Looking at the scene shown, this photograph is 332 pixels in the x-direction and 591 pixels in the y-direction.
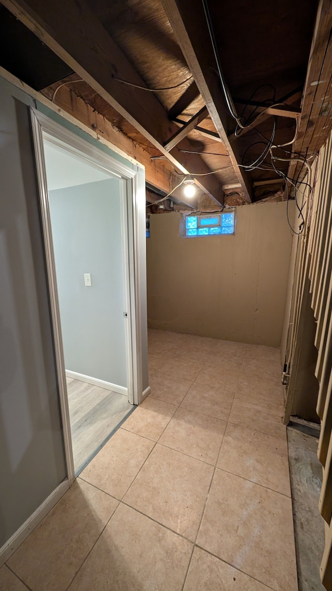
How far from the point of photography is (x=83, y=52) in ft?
2.67

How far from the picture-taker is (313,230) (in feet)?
4.47

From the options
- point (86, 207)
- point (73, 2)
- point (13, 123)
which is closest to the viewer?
point (73, 2)

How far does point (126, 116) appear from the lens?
3.70ft

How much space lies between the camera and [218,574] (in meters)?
1.00

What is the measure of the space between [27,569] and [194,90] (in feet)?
8.75

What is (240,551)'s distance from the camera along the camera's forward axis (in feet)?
3.53

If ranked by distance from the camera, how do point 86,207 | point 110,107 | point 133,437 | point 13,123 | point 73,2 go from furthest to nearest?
1. point 86,207
2. point 133,437
3. point 110,107
4. point 13,123
5. point 73,2

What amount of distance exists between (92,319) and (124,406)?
3.10 ft

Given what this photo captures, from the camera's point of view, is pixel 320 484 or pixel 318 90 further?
pixel 320 484

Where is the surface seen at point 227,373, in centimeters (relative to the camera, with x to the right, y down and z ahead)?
(77, 97, 269)

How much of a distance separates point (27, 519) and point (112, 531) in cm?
45

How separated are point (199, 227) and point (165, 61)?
264cm

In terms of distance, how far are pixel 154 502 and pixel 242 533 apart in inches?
19.7

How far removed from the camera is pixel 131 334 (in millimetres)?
2004

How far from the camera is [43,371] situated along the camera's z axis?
118 cm

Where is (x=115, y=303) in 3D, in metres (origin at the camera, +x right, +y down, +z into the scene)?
(-0.50, 0.08, 2.14)

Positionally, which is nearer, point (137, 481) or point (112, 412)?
point (137, 481)

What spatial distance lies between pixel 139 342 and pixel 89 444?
88 cm

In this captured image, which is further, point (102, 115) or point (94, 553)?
point (102, 115)

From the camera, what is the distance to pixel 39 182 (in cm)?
106

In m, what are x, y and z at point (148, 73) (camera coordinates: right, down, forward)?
(-0.09, -1.19, 1.15)

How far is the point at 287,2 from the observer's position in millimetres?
836
